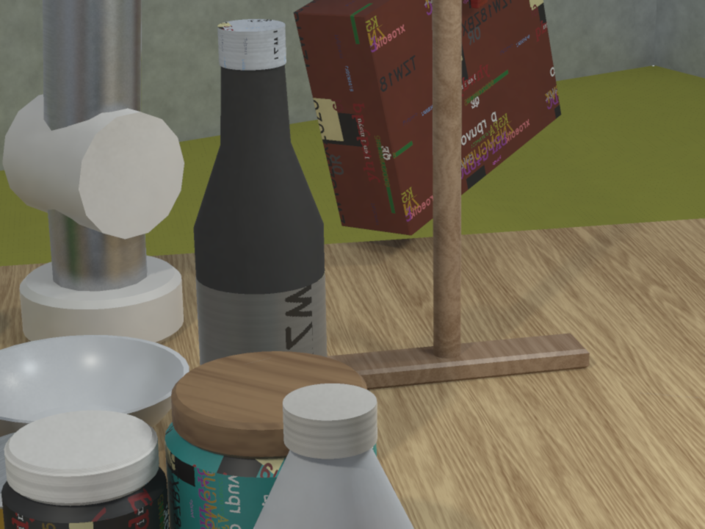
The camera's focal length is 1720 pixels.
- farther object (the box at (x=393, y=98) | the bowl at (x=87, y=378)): The box.
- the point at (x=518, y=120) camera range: 125.1cm.
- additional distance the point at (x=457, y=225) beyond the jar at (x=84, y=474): 31.2cm.
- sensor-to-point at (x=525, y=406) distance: 93.7cm.
